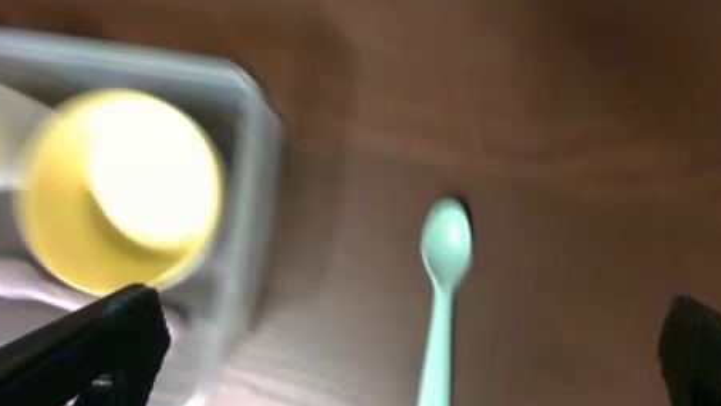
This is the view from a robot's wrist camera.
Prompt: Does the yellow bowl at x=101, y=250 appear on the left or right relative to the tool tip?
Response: Confirmed: left.

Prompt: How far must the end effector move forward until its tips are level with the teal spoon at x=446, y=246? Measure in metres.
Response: 0.22 m in the pointing direction.

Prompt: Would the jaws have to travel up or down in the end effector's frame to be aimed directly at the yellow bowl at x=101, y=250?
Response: Go down.

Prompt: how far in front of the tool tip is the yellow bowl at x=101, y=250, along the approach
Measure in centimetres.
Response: I'd say 20 cm.

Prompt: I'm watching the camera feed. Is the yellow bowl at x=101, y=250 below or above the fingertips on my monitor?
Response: In the shot, the yellow bowl at x=101, y=250 is above the fingertips.

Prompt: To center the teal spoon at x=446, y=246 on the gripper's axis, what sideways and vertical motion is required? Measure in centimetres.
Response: The gripper should go 3 cm right and 14 cm down.

